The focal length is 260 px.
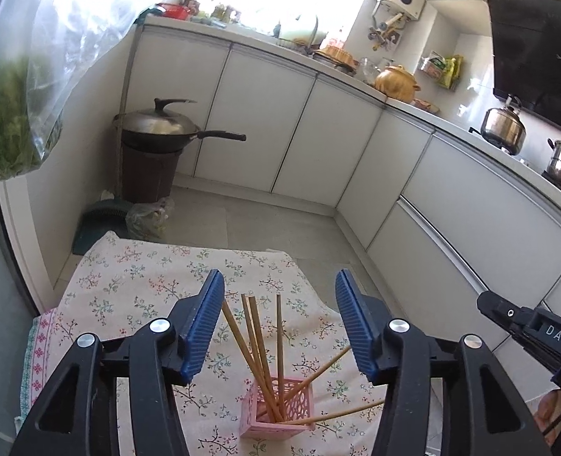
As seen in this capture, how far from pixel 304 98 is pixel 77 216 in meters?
1.05

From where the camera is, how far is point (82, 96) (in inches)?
20.18

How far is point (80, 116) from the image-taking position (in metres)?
0.55

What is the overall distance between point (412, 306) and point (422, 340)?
0.97 metres

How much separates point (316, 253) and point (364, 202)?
35.5 cm

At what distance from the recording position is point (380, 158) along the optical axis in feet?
3.88

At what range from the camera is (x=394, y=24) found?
125.7cm

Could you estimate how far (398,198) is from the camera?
104.0cm

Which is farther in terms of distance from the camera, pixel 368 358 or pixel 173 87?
pixel 173 87

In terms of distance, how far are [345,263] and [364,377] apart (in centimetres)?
81.7

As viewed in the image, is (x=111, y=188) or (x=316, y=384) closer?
(x=316, y=384)

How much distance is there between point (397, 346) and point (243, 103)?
1.14m

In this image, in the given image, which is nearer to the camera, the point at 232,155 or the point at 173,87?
the point at 173,87

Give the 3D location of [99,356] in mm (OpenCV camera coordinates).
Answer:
(-60, 44, 64)

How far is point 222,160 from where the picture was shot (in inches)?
46.78

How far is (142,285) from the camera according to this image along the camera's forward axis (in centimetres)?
42.9

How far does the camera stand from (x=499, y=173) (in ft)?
1.95

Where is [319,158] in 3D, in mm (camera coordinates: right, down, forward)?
(199, -355, 1288)

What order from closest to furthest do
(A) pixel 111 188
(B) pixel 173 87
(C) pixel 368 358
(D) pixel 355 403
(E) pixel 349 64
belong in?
(C) pixel 368 358 < (D) pixel 355 403 < (B) pixel 173 87 < (A) pixel 111 188 < (E) pixel 349 64

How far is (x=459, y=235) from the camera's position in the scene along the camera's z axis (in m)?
0.73

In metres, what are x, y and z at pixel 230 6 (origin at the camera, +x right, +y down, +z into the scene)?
(-0.313, -1.345, 1.153)

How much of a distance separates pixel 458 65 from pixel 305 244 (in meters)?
1.51

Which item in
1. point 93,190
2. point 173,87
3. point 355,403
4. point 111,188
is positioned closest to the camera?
point 355,403
